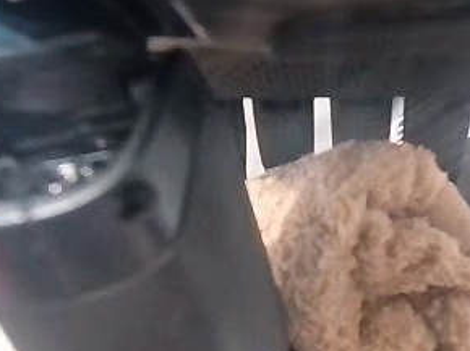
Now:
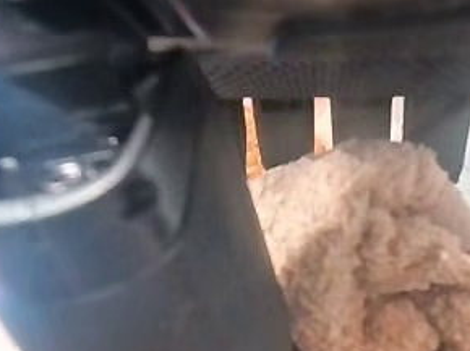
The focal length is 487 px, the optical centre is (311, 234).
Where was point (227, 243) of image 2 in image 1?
on the gripper
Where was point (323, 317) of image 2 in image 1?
moved
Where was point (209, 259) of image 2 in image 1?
on the gripper
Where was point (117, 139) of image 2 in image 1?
moved
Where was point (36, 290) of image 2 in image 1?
on the gripper
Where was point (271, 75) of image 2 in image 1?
on the gripper
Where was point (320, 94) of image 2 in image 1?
on the gripper
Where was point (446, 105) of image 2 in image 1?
on the gripper
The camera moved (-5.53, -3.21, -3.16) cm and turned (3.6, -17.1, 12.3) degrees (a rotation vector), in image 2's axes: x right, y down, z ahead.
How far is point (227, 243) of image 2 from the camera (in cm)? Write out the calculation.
Same point in image 1: it moves with the camera, so can't triangulate
Depth by eye ≈ 6.3 cm
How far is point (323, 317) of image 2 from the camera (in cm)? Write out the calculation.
Same point in image 1: it moved, so can't triangulate
Depth by eye ≈ 7.3 cm
